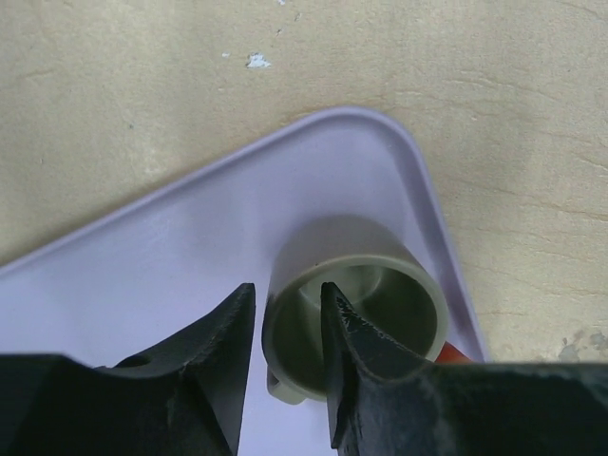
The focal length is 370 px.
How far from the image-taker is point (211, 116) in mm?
151

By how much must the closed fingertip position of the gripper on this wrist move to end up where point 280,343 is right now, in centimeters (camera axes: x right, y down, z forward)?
(-0.2, 1.7, -1.1)

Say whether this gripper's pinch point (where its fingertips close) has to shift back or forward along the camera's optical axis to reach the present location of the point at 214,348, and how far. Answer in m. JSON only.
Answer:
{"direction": "back", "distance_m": 0.065}

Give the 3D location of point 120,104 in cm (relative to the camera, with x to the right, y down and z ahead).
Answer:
(-7.6, -5.1, 14.7)

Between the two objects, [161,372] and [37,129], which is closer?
[161,372]

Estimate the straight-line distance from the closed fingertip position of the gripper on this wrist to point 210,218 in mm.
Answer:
50

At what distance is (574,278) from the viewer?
0.20 metres

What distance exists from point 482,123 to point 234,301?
12.9 centimetres

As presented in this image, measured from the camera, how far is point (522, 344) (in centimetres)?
21.4

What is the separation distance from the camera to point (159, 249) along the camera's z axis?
17.0 centimetres

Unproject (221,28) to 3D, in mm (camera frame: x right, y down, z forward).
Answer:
(-33, -77, 139)

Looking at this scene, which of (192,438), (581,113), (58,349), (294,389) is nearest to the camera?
(192,438)

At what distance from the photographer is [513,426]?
0.101 ft

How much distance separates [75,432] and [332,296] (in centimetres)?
9.5

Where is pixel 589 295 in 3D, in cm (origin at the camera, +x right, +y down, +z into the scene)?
(15.6, 3.6, 20.3)

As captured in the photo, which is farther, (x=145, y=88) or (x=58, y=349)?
(x=58, y=349)

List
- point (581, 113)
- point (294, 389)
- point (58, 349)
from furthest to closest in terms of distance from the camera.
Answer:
point (58, 349)
point (581, 113)
point (294, 389)

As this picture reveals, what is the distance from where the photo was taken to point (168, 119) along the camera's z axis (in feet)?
0.49

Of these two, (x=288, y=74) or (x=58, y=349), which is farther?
(x=58, y=349)

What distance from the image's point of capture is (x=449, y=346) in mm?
176

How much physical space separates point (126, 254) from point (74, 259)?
2.4 centimetres

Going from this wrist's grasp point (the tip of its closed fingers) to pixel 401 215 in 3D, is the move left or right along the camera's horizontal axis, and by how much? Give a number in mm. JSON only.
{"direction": "right", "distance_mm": 51}

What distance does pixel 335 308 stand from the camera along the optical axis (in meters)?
0.12

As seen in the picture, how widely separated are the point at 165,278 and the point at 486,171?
0.16m

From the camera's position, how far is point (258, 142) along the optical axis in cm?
15.0

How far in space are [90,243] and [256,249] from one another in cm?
7.5

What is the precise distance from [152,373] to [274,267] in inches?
4.38
